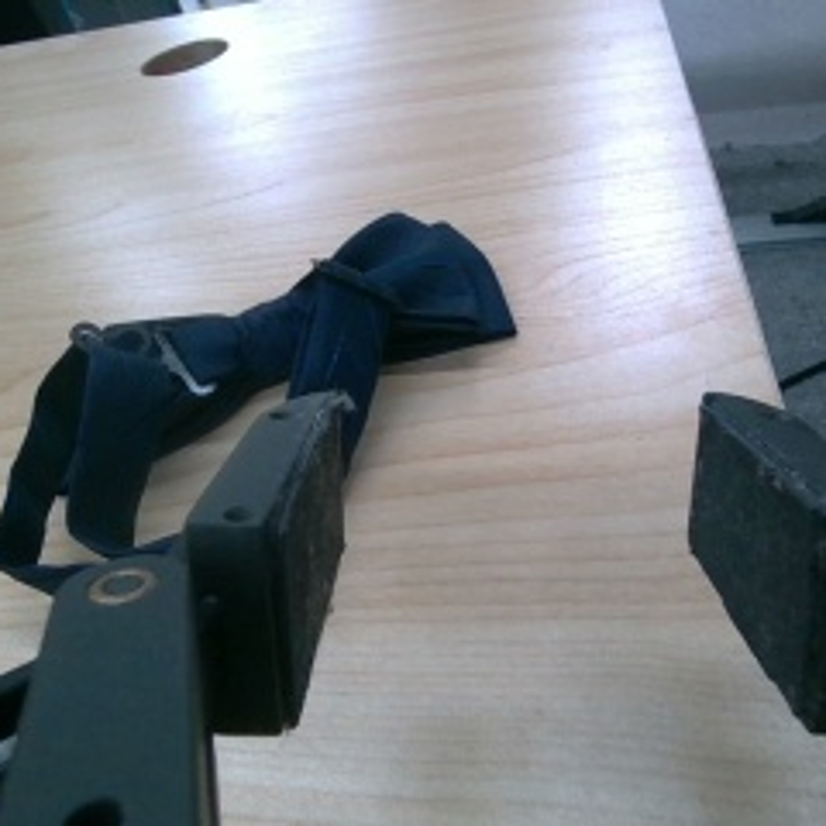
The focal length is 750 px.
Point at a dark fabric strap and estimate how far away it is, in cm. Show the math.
Location: (397, 301)
Opposite edges: (11, 478), (504, 302)
Apparent size = √((504 − 11)² + (478 − 302)²) = 523 px
Real size ≈ 12.2 cm
Distance = focal length × real size / apparent size = 750 × 12.2 / 523 = 17.5 cm
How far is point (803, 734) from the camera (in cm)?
11.5
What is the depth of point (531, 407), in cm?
17.4
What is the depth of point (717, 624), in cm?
13.0
